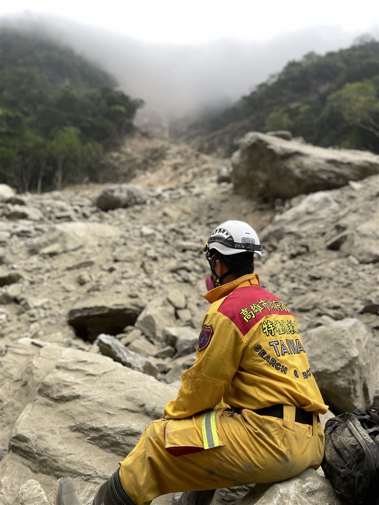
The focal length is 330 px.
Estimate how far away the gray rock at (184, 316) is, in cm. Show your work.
Opposite edges: (184, 308), (184, 324)
True span ~ 26.6 cm
Apparent span = 324 - 308 = 16 px
Depth = focal length * true span / apparent span = 330 * 26.6 / 16 = 548.6 cm
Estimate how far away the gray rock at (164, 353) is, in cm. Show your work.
Opposite edges: (154, 356), (175, 353)
True span ~ 29.3 cm
Apparent span = sqrt((175 - 154)**2 + (356 - 353)**2) = 21 px
Depth = focal length * true span / apparent span = 330 * 29.3 / 21 = 460.4 cm
